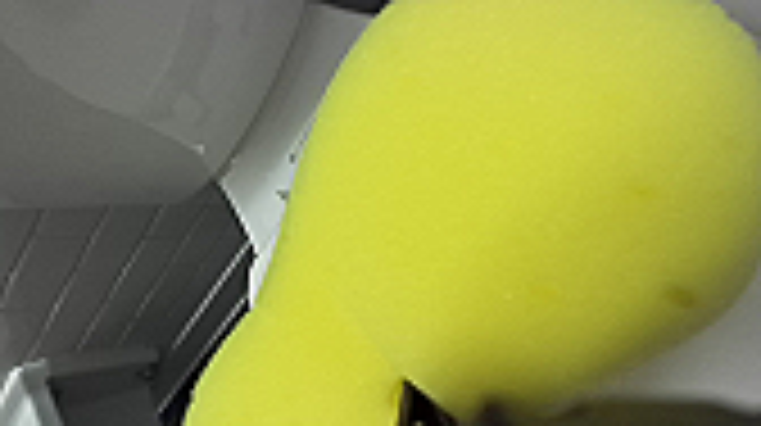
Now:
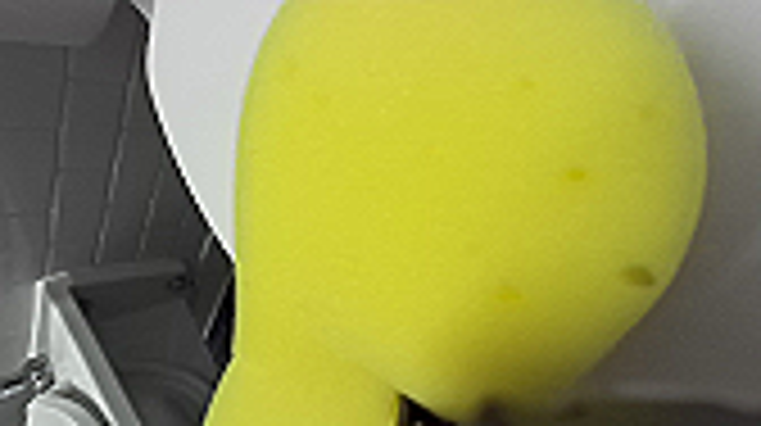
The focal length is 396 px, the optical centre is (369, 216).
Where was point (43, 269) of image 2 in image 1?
[24, 355]
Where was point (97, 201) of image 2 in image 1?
[99, 297]
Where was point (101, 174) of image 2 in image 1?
[112, 274]
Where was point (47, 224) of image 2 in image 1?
[45, 317]
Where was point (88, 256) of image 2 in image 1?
[71, 344]
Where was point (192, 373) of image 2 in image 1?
out of view
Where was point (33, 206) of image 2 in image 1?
[39, 302]
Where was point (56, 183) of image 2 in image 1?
[68, 282]
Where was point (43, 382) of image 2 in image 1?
out of view
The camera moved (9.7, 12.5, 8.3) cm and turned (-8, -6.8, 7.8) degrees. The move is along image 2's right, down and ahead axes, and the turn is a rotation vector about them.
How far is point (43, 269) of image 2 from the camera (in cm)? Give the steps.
Match in image 1: (24, 355)
Lens distortion: small
With the camera's turn undone = (24, 355) rotated by (8, 6.8, -7.8) degrees = (126, 323)
Shift in x = 126 − 43 = 83 px
Pixels from centre = 126 − 369 = -243 px
Depth = (focal length × move right − pixels from centre × move ahead) / shift = (396 × 9.7 − (-243) × 8.3) / 83 = (3841.2 − (-2016.9)) / 83 = 5858.1 / 83 = 70.6 cm
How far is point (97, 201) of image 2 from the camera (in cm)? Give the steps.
Match in image 1: (99, 297)
Lens distortion: small
With the camera's turn undone = (99, 297) rotated by (8, 6.8, -7.8) degrees = (176, 267)
Shift in x = 176 − 97 = 79 px
Pixels from centre = 176 − 369 = -193 px
Depth = (focal length × move right − pixels from centre × move ahead) / shift = (396 × 9.7 − (-193) × 8.3) / 79 = (3841.2 − (-1601.9)) / 79 = 5443.1 / 79 = 68.9 cm
